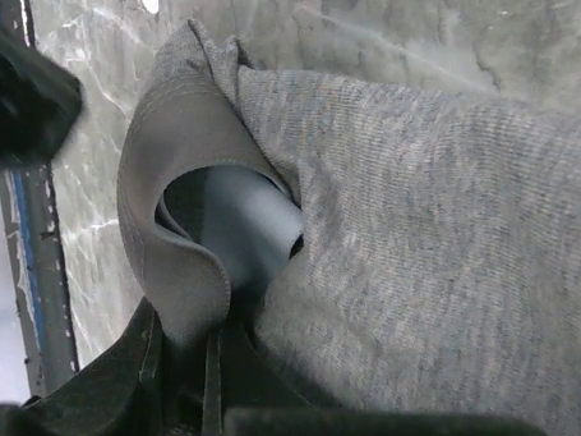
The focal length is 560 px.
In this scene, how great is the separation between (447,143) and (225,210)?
5.2 centimetres

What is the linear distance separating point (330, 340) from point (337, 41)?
0.058m

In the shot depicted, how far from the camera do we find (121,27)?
0.185m

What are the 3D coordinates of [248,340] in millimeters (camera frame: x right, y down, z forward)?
(-9, 25, 111)

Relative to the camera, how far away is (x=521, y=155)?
8.3 cm

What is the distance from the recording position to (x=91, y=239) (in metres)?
0.245

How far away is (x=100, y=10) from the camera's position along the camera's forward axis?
19.7 cm

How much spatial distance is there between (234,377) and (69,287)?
22.5 cm

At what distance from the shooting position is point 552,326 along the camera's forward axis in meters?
0.083

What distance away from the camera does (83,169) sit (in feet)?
0.781

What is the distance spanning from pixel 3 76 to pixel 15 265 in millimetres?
336

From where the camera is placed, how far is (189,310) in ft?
0.383

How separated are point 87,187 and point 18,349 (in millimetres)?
252

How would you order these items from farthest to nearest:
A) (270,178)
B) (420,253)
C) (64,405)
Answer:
(270,178), (420,253), (64,405)

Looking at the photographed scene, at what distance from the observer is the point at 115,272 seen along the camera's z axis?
22.8cm

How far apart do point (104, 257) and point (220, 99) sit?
0.442 ft

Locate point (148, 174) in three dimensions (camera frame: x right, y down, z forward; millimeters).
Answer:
(-31, -9, 117)

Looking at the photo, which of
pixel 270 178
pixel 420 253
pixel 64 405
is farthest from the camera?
pixel 270 178

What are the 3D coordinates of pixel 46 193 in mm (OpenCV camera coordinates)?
(-134, -14, 290)

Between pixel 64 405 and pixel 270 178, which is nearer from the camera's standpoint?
pixel 64 405

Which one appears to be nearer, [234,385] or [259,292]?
[234,385]

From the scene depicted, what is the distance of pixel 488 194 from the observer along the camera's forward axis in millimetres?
87

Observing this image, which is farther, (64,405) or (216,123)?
(216,123)
